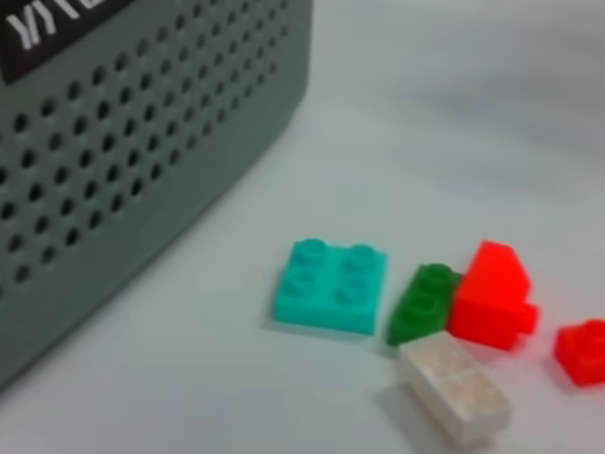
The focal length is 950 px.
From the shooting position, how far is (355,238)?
0.337m

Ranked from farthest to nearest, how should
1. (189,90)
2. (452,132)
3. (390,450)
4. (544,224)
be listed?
(452,132) > (544,224) > (189,90) > (390,450)

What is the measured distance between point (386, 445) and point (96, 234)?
103mm

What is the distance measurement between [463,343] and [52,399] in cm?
12.4

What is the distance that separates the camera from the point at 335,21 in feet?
1.607

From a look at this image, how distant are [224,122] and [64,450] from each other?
129mm

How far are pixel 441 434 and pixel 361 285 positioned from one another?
0.056 metres

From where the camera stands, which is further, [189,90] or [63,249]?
[189,90]

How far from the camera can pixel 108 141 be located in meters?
0.274

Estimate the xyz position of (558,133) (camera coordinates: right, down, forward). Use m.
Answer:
(0.102, -0.037, 0.398)

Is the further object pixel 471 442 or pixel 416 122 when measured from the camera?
pixel 416 122

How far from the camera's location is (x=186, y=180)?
31.7cm

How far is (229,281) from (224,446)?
7.3 cm

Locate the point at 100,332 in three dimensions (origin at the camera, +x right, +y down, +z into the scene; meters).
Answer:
(-0.063, 0.033, 0.294)

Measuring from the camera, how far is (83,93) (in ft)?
0.833

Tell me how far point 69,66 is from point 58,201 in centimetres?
3.7

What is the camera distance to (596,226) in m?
0.346

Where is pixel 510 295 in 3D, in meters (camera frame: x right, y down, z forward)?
(0.061, 0.020, 0.290)

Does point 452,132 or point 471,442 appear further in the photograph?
point 452,132

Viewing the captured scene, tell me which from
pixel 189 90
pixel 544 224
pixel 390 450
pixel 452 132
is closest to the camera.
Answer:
pixel 390 450

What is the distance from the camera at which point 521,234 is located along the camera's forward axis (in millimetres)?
342

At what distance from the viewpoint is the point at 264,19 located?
34.2 centimetres

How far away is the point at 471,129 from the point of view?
0.401 m
